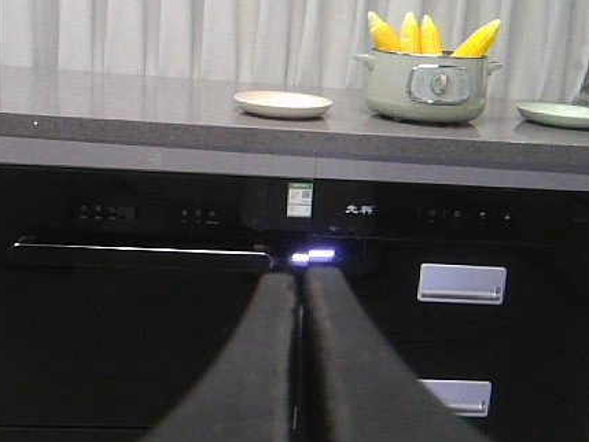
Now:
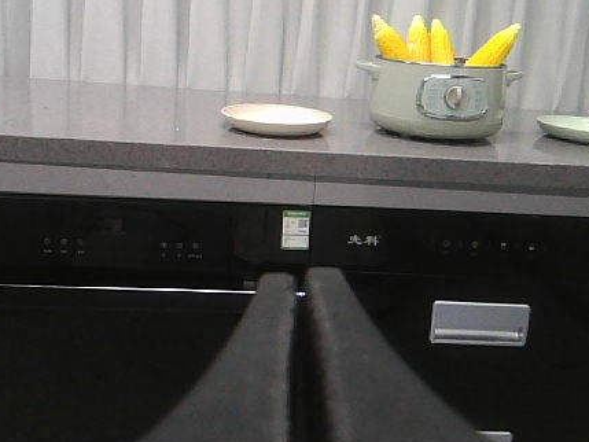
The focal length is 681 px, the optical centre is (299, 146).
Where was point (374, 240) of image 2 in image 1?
[368, 210]
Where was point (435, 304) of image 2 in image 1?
[423, 266]
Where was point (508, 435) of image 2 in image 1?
[487, 385]
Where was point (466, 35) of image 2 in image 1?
[456, 30]
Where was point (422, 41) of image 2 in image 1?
[413, 35]
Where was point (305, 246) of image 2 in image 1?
[308, 214]
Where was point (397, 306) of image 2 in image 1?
[389, 268]
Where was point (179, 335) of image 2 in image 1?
[197, 292]
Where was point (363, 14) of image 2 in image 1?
[361, 11]
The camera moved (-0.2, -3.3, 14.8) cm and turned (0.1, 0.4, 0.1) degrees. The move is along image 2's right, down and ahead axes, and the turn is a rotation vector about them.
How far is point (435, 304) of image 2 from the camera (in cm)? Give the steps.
Match in image 1: (423, 266)
Lens distortion: small
Without the rotation = (423, 266) rotated by (-0.1, -0.4, -0.1) degrees = (418, 267)
Shift in y = 267 - 304 = -37 px
Pixels from centre = 267 - 146 = 121 px
Depth = (focal length * move down - pixels from centre * move ahead) / shift = (681 * (-3.3) - 121 * 14.8) / (-37) = (-2247.3 - 1790.8) / (-37) = -4038.1 / (-37) = 109.1 cm
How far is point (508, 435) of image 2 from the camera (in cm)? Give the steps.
Match in image 1: (487, 385)
Lens distortion: small
Without the rotation = (487, 385) rotated by (-0.1, -0.4, -0.1) degrees = (482, 386)
Shift in y = 386 - 435 = -49 px
Pixels from centre = 386 - 146 = 240 px
Depth = (focal length * move down - pixels from centre * move ahead) / shift = (681 * (-3.3) - 240 * 14.8) / (-49) = (-2247.3 - 3552) / (-49) = -5799.3 / (-49) = 118.4 cm
